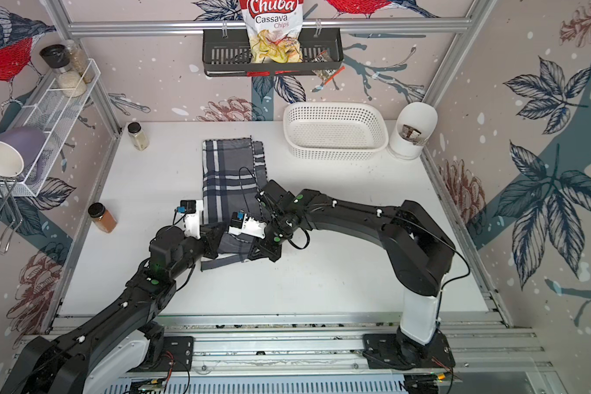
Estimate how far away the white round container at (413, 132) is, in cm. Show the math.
Real size ≈ 20.4 cm
Edges: (406, 161), (420, 103)
Size in pixels = √((420 - 406)² + (161 - 103)²) = 60 px
Focal length ≈ 320 px
Depth = focal length × real size / size in pixels = 320 × 20.4 / 60 = 108.8 cm
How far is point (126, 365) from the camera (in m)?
0.59
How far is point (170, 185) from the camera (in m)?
1.07
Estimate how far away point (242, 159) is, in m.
1.13
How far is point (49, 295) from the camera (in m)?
0.88
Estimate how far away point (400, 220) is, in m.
0.54
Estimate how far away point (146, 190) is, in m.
1.05
